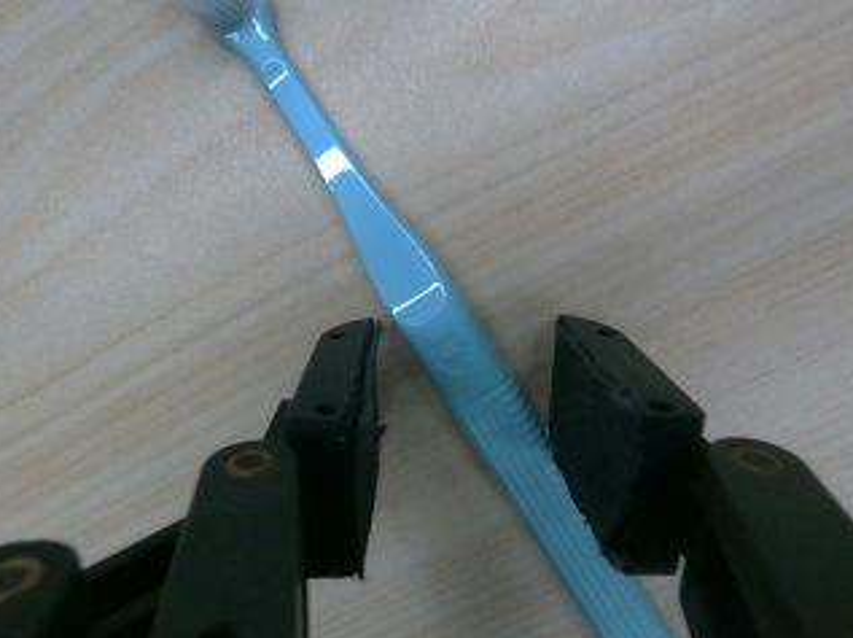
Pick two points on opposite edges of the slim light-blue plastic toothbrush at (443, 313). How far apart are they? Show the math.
Actual size ≈ 1.3 cm
Edges: (408, 337), (464, 300)
Size in pixels = √((464 - 408)² + (337 - 300)²) = 67 px
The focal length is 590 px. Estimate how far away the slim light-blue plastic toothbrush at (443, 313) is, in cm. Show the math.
Depth = focal length · actual size / size in pixels = 590 · 1.3 / 67 = 11.4 cm
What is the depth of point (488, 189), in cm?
10.7
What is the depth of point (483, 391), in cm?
10.8
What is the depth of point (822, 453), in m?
0.114
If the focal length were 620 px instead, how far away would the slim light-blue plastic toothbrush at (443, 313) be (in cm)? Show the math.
Depth = focal length · actual size / size in pixels = 620 · 1.3 / 67 = 12.0 cm
